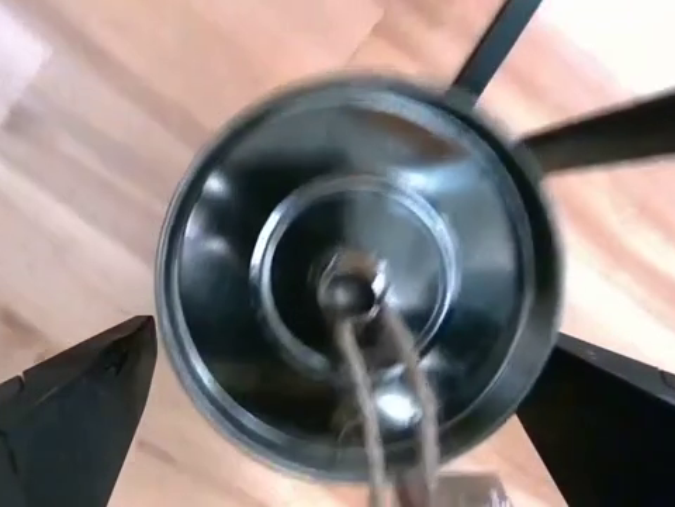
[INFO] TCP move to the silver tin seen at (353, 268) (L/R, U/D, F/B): right by 0cm, up by 2cm, back by 1cm
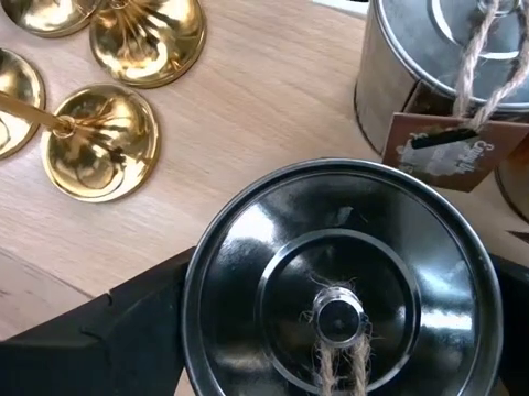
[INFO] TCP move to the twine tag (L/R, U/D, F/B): right by 4cm, up by 3cm, forward by 2cm
